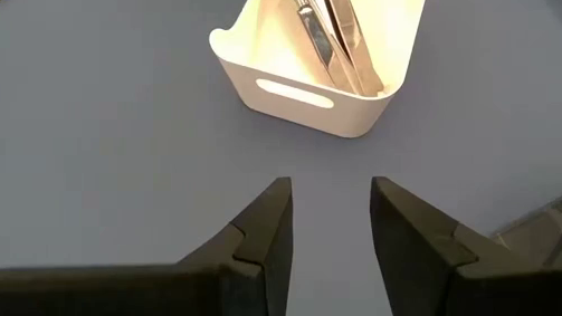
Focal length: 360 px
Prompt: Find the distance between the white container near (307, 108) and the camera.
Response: 277 mm

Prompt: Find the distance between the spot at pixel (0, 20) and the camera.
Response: 379 mm

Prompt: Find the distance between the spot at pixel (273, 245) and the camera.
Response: 69 mm

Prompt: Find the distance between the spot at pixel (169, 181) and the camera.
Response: 305 mm

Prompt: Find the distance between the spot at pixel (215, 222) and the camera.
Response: 291 mm

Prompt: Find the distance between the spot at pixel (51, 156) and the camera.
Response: 319 mm

